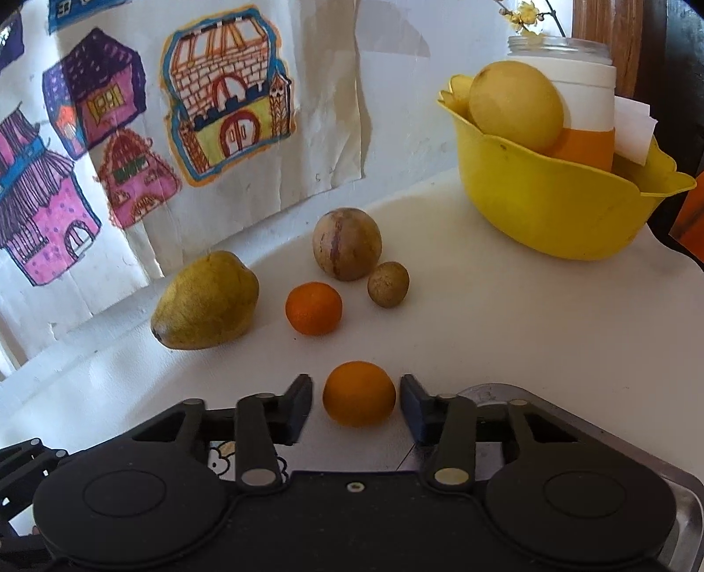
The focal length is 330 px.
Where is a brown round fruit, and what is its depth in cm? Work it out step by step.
Position in the image: (346, 235)
Edge pixels: (347, 207), (347, 280)
Size in the image = 280 - 207 = 73 px
Real size: about 5.0 cm
Depth = focal length * real size / size in the image = 330 * 5.0 / 73 = 22.6 cm
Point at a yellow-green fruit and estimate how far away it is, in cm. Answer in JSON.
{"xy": [206, 308], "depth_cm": 17.2}
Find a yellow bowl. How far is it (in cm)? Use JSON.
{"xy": [566, 209], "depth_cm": 17.0}
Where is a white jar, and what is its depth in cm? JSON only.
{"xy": [577, 66], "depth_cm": 12.8}
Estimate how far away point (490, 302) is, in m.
0.208
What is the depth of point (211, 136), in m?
0.169
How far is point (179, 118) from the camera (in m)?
0.150
